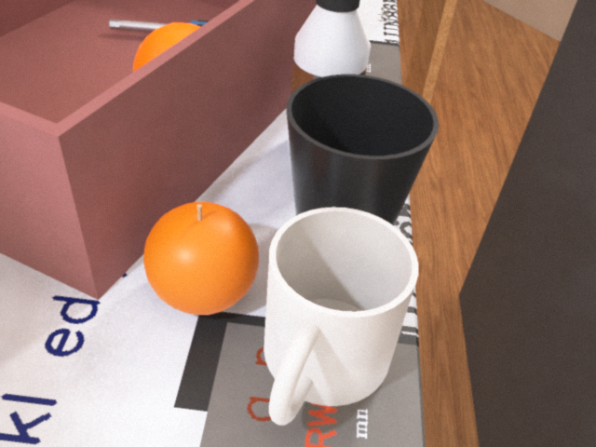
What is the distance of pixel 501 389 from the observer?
3.943ft

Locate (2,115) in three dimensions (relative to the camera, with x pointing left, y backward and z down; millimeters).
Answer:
(143, -287, -52)

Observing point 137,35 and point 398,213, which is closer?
point 398,213

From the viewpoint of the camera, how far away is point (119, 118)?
0.315 m

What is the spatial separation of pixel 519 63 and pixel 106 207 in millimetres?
2630

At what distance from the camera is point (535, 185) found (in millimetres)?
1151

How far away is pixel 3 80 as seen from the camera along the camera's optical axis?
523 mm

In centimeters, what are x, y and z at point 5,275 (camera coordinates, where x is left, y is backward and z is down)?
(18.2, -36.8, 3.2)

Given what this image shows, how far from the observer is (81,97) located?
513mm

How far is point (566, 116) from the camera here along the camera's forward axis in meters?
1.040

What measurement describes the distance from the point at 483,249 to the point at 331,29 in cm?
113.6

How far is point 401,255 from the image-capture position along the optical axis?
30.8 cm

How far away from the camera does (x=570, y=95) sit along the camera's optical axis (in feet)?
3.396

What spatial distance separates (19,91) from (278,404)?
393mm

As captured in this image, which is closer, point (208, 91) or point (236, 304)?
point (236, 304)

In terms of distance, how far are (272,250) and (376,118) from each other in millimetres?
146

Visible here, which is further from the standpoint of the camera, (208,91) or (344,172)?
(208,91)

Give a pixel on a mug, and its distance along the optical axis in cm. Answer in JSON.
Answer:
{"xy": [339, 278], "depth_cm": 35.4}
